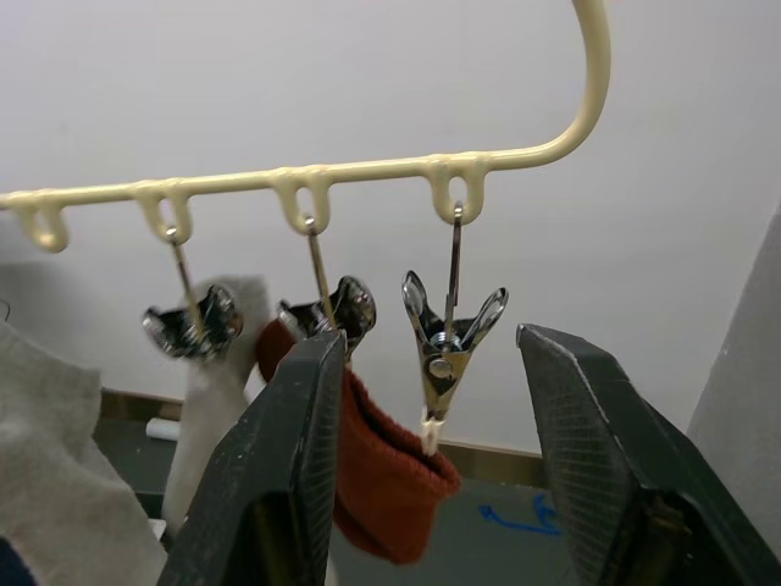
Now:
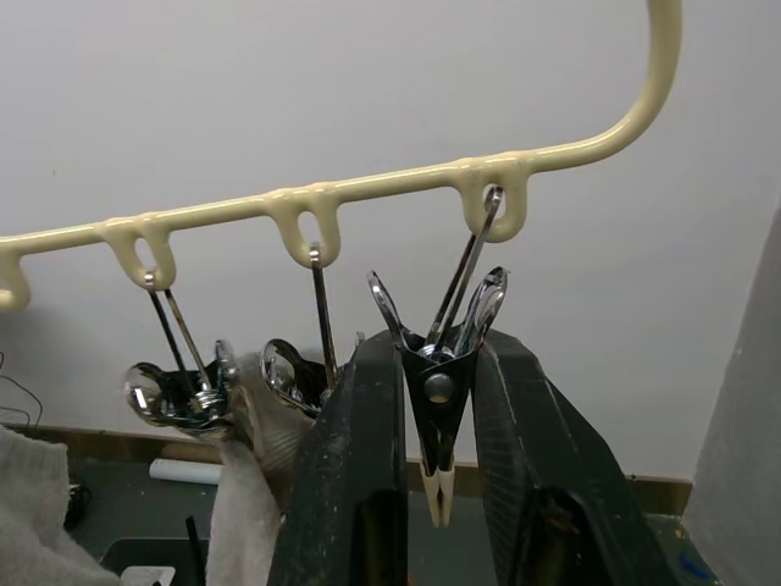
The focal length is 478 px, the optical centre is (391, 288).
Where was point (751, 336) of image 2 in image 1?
[737, 337]
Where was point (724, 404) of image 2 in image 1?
[706, 402]
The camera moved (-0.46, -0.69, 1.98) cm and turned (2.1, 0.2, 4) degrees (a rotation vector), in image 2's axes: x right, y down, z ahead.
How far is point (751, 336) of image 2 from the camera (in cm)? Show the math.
Match in image 1: (737, 337)
Lens distortion: small
Corrected for the turn = (737, 337) rotated by (-2.1, -0.2, -4) degrees = (739, 330)
Parallax in x = 739 − 751 = -12 px
Pixels from centre = 739 − 391 = 348 px
Depth = (focal length × move right − pixels from centre × move ahead) ÷ parallax = (478 × (-0.46) − 348 × 1.98) ÷ (-12) = (-219.88 − 689.04) ÷ (-12) = -908.92 ÷ (-12) = 75.7 cm
